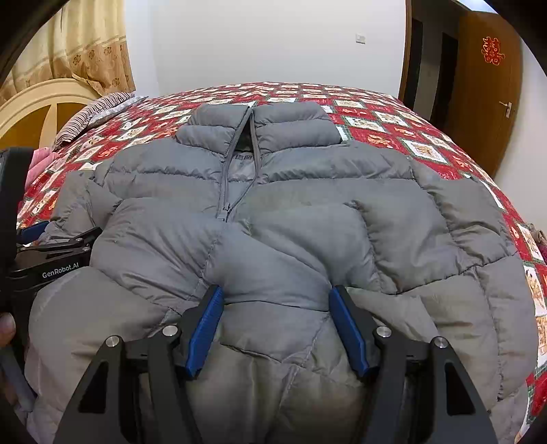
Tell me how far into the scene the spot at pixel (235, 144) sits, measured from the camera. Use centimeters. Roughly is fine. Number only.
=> 20
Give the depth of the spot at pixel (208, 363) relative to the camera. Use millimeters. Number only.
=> 70
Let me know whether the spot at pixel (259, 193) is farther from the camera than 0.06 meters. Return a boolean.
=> True
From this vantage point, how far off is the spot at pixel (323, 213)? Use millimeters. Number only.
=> 129
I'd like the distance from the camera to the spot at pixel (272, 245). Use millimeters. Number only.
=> 121
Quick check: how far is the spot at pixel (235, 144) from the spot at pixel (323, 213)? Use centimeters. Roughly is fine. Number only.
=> 13
